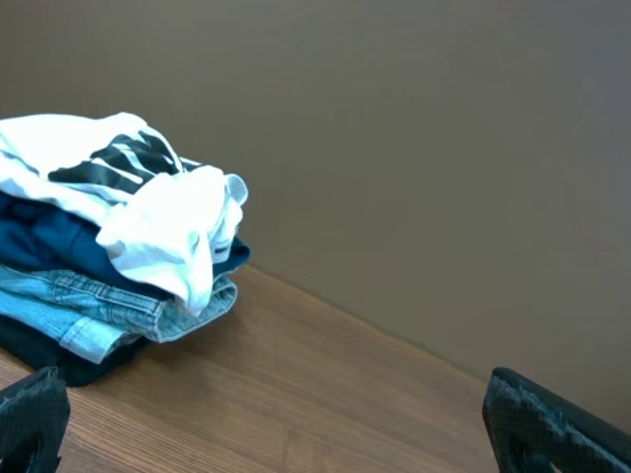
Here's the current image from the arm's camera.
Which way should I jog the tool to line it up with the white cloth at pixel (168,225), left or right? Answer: left
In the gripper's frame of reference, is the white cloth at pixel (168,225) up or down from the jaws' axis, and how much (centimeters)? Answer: 6.5 cm down
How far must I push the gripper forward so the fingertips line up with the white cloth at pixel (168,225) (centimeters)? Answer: 23.0 cm
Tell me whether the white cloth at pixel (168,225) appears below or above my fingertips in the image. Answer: above
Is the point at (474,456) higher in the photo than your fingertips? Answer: no
